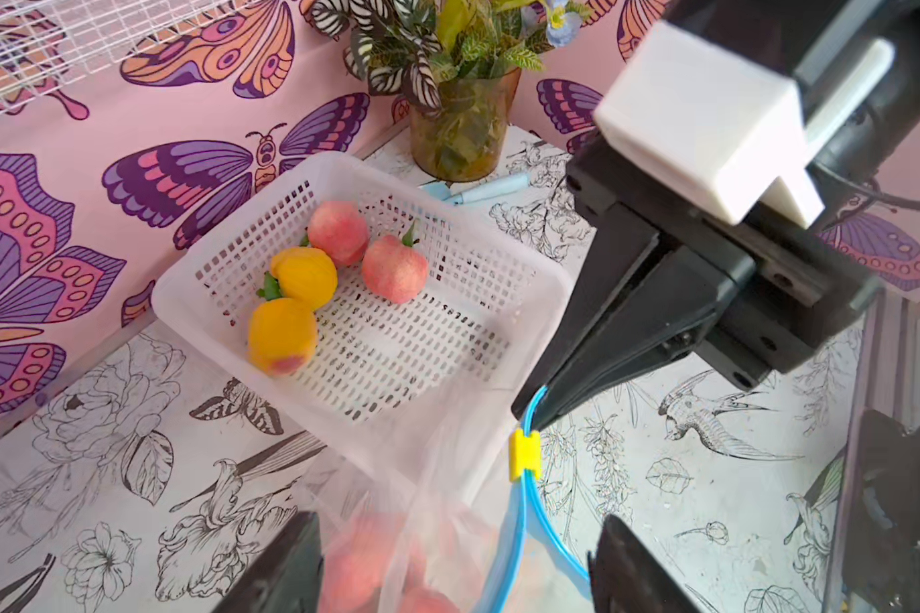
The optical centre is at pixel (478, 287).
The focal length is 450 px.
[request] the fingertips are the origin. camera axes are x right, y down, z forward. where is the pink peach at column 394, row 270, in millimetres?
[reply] (-73, -64, 403)
